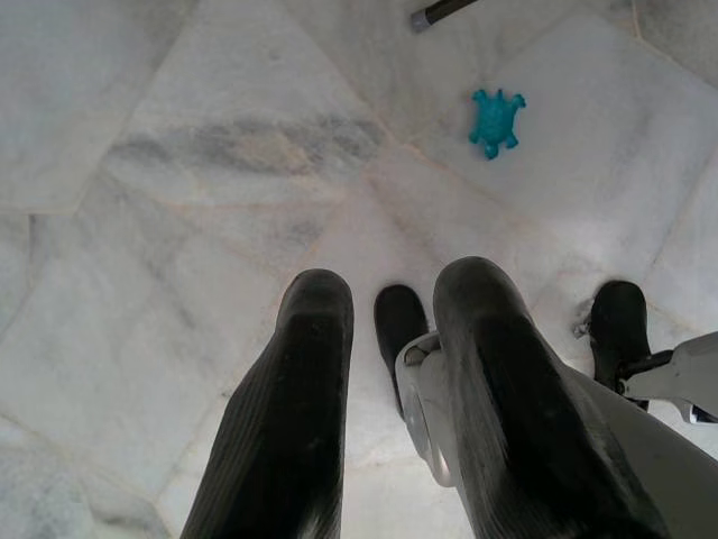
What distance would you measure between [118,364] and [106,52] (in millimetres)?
437

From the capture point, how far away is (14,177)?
635 mm

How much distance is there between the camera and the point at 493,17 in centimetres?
60.5

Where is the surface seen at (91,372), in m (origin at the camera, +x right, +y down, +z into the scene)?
(-0.389, 0.143, 0.643)

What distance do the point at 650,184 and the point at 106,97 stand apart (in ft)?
2.50

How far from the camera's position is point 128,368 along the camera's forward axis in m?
0.64

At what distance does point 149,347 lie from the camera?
0.64m

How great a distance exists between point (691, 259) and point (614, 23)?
339mm

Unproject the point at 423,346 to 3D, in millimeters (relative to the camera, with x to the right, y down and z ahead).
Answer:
(49, 61, 369)

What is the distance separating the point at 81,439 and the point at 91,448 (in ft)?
0.06

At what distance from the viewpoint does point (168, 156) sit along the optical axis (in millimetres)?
627

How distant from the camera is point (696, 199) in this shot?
61.7 cm

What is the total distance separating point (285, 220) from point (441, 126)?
24.8 cm

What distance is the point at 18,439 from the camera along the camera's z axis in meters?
0.65

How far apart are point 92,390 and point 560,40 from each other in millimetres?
811

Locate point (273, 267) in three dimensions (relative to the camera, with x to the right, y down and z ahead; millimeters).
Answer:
(-125, -5, 629)

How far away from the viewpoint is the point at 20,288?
2.105ft

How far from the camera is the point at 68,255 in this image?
2.093 ft
